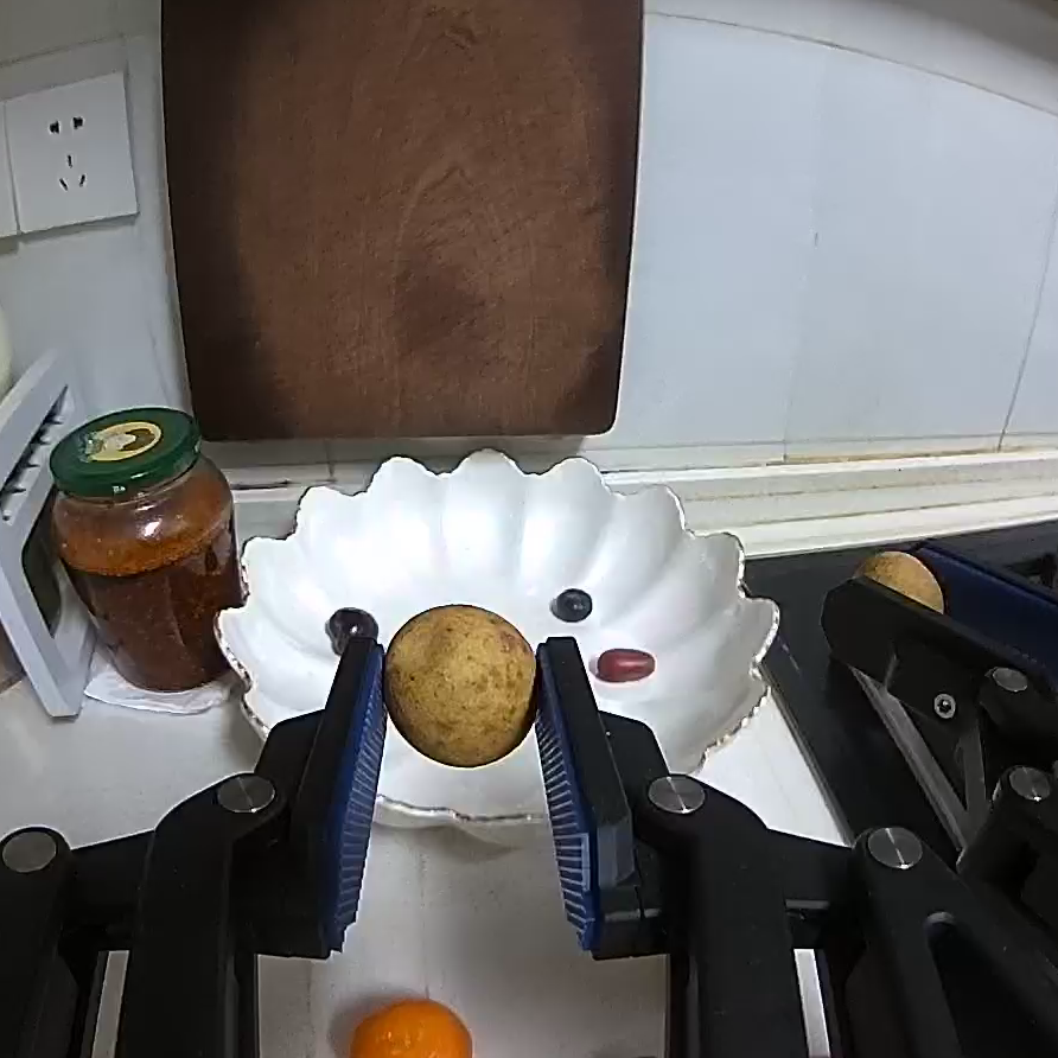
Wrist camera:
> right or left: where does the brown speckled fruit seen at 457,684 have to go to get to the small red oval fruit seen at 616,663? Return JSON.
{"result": "right"}
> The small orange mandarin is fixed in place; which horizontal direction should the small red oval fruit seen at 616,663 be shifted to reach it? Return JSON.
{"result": "left"}
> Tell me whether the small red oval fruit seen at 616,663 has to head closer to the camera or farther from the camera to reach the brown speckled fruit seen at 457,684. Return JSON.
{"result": "closer"}
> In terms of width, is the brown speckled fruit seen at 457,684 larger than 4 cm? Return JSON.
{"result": false}
